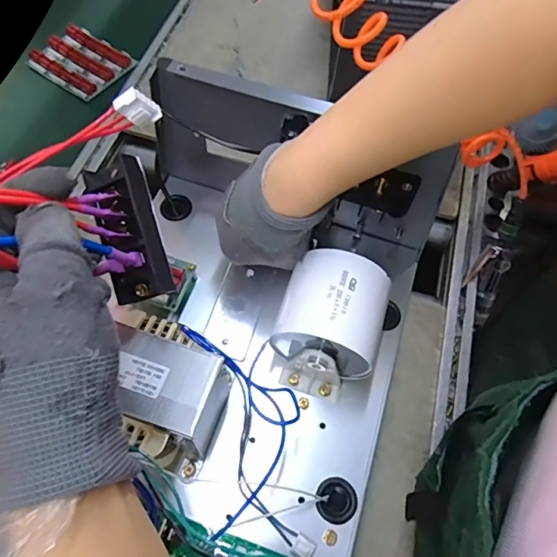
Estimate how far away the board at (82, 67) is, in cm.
89.3
